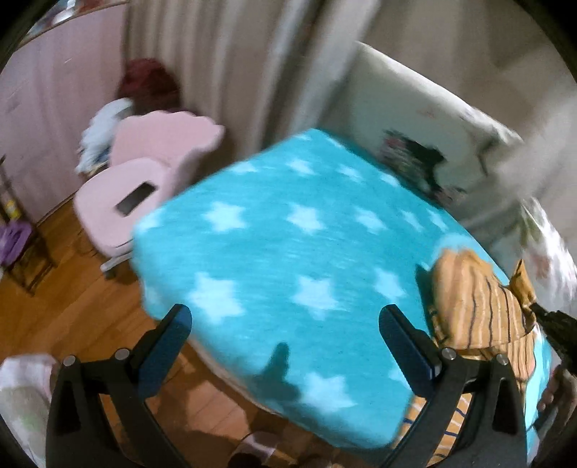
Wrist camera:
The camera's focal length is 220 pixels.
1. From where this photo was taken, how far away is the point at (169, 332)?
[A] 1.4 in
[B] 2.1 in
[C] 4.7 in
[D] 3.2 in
[D]
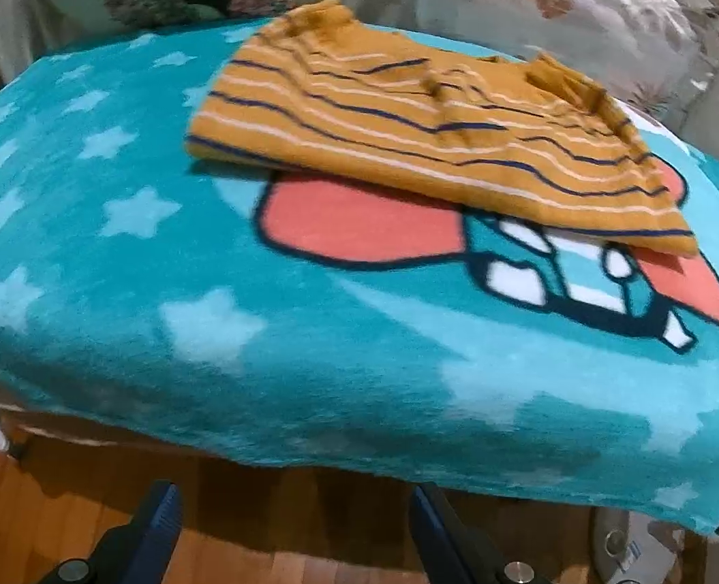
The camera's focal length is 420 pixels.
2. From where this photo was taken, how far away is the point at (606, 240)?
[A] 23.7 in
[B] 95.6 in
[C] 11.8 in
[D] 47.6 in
[C]
